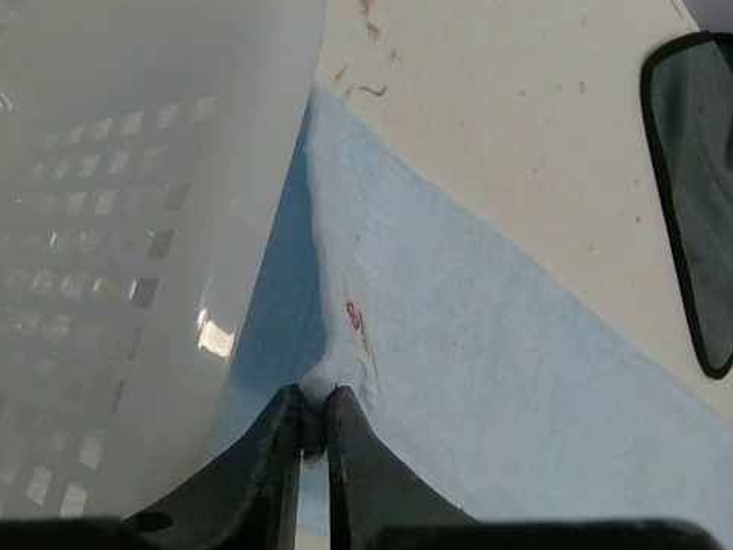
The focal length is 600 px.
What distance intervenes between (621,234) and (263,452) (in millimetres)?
385

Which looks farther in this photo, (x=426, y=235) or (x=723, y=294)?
(x=723, y=294)

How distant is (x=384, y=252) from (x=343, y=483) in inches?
7.87

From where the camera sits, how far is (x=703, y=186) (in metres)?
0.500

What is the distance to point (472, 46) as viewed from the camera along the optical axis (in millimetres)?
328

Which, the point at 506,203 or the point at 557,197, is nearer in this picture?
the point at 506,203

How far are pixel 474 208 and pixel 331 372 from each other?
20.7 cm

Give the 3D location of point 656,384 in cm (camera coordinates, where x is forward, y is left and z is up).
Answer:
(44.6, -21.6, -8.2)

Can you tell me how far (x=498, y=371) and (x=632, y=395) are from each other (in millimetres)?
154

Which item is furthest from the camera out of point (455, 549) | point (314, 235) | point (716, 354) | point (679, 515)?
point (716, 354)

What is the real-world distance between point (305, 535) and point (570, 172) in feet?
0.891

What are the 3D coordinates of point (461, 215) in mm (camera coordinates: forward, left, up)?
(314, -49, 31)

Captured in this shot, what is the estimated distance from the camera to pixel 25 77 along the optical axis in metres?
0.171

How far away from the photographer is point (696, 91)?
502 millimetres

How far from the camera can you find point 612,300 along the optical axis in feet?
1.350

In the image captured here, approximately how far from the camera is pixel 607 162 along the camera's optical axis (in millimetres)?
416

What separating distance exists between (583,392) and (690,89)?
27.7 cm

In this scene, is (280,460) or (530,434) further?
(530,434)

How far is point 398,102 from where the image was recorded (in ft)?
0.951

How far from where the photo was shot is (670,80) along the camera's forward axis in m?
0.471

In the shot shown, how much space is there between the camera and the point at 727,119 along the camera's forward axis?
54.9cm

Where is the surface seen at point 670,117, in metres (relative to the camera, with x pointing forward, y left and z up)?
(0.468, -0.234, 0.121)

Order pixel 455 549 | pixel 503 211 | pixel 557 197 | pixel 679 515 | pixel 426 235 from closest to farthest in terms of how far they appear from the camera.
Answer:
pixel 455 549, pixel 426 235, pixel 503 211, pixel 557 197, pixel 679 515
